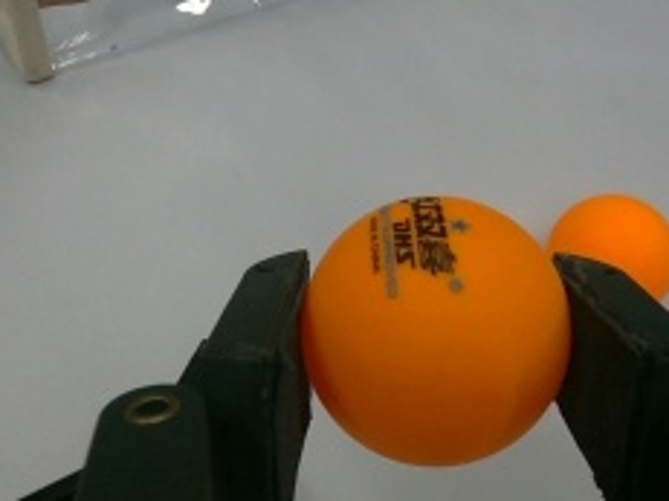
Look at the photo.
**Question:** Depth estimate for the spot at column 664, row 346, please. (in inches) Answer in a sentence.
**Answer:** In this image, the depth of the spot at column 664, row 346 is roughly 2.6 inches.

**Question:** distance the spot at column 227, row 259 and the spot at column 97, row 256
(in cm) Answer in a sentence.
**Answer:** The 3D distance between the spot at column 227, row 259 and the spot at column 97, row 256 comes to 4.1 centimetres.

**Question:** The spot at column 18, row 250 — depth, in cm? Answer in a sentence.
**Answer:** The estimated depth of the spot at column 18, row 250 from the camera is 20.6 centimetres.

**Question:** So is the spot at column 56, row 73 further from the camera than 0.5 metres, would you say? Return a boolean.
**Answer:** False

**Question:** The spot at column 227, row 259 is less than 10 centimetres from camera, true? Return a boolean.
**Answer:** False

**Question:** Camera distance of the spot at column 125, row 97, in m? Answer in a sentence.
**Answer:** In camera coordinates, the spot at column 125, row 97 has a depth of 0.246 metres.

